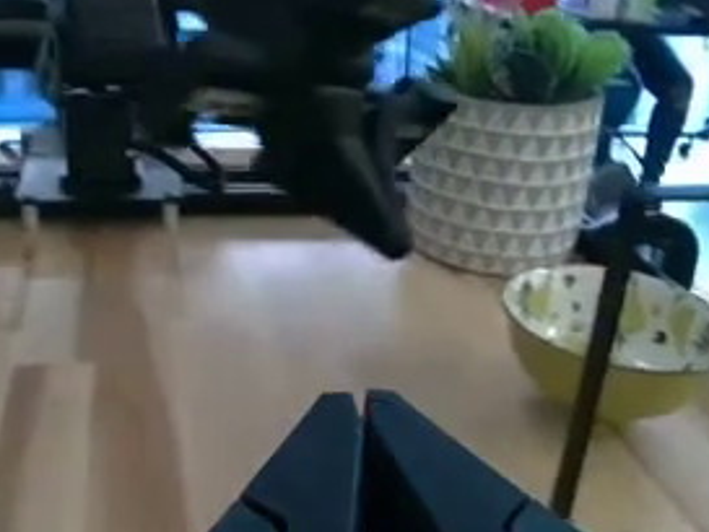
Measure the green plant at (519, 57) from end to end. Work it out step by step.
Real size ≈ 12.1 cm
Edge pixels: (447, 57), (627, 57)
Size in pixels = 627 - 447 = 180 px
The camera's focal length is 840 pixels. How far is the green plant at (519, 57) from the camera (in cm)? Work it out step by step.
Distance = focal length * real size / size in pixels = 840 * 12.1 / 180 = 56.5 cm
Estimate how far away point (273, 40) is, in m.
0.39
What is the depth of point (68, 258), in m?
0.60
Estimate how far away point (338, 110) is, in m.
0.37
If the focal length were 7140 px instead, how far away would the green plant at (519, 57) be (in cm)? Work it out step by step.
Distance = focal length * real size / size in pixels = 7140 * 12.1 / 180 = 480.0 cm
